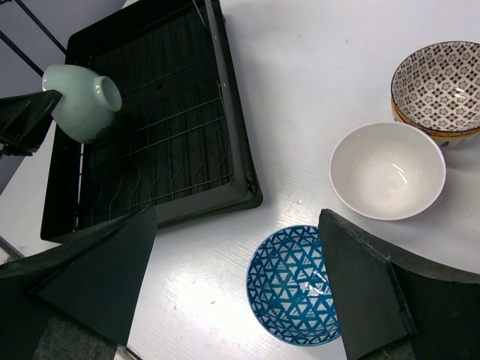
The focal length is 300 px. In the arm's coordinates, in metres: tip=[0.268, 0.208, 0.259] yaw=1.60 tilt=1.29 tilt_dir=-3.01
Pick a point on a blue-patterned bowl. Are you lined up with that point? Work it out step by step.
Blue-patterned bowl: at (296, 285)
Where the gripper would land if it went straight down: (310, 264)
Error right in the picture: about -0.019 m
Error up in the picture: about -0.022 m
Picture right, in the arm's axes = (cos(yaw), sin(yaw)) = (cos(1.60), sin(1.60)) = (-0.029, 1.000)
Picture up, in the arm's axes = (-sin(yaw), cos(yaw)) = (-1.000, -0.029)
Move = error right * picture right + error up * picture up = -0.019 * (-0.029, 1.000) + (-0.022) * (-1.000, -0.029) = (0.023, -0.018) m
Goal = tip + move = (0.268, 0.208) + (0.023, -0.018) = (0.291, 0.190) m
Length of the move = sqrt(0.023^2 + (-0.018)^2) = 0.029 m
Lined up (within 0.02 m)? 0.029 >= 0.02, so no
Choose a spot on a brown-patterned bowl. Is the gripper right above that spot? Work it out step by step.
Brown-patterned bowl: at (436, 86)
Where the gripper would land if it went straight down: (310, 264)
Error right in the picture: about 0.175 m
Error up in the picture: about 0.209 m
Picture right, in the arm's axes = (cos(yaw), sin(yaw)) = (cos(1.60), sin(1.60)) = (-0.029, 1.000)
Picture up, in the arm's axes = (-sin(yaw), cos(yaw)) = (-1.000, -0.029)
Move = error right * picture right + error up * picture up = 0.175 * (-0.029, 1.000) + 0.209 * (-1.000, -0.029) = (-0.214, 0.169) m
Goal = tip + move = (0.268, 0.208) + (-0.214, 0.169) = (0.054, 0.377) m
Length of the move = sqrt((-0.214)^2 + 0.169^2) = 0.273 m
Lined up (within 0.02 m)? 0.273 >= 0.02, so no
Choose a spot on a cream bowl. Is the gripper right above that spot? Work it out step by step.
Cream bowl: at (386, 171)
Where the gripper would land if it went straight down: (310, 264)
Error right in the picture: about 0.100 m
Error up in the picture: about 0.109 m
Picture right, in the arm's axes = (cos(yaw), sin(yaw)) = (cos(1.60), sin(1.60)) = (-0.029, 1.000)
Picture up, in the arm's axes = (-sin(yaw), cos(yaw)) = (-1.000, -0.029)
Move = error right * picture right + error up * picture up = 0.100 * (-0.029, 1.000) + 0.109 * (-1.000, -0.029) = (-0.112, 0.097) m
Goal = tip + move = (0.268, 0.208) + (-0.112, 0.097) = (0.156, 0.305) m
Length of the move = sqrt((-0.112)^2 + 0.097^2) = 0.148 m
Lined up (within 0.02 m)? 0.148 >= 0.02, so no
